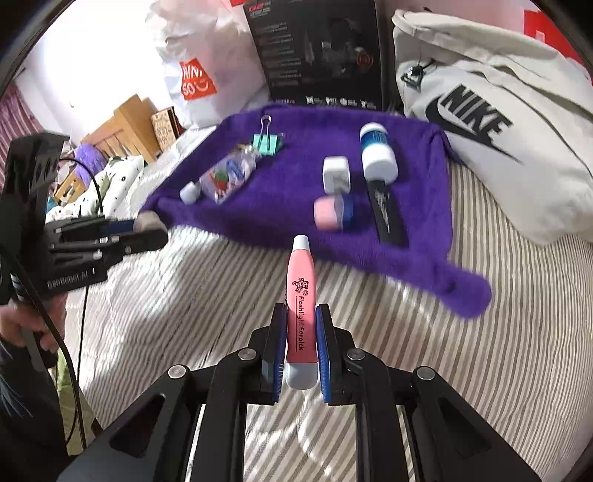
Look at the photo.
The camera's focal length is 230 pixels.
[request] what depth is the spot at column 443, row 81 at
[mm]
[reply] Depth: 176 millimeters.
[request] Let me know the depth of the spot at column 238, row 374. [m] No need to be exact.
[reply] It's about 0.07 meters away.
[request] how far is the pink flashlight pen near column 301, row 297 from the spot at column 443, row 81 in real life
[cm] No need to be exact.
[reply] ~29 centimeters
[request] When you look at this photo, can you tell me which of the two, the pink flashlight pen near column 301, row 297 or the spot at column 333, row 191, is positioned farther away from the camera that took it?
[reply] The spot at column 333, row 191 is more distant.
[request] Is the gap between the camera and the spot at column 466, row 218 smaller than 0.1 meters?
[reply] No
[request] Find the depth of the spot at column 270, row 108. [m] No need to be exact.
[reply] Depth: 0.31 meters.
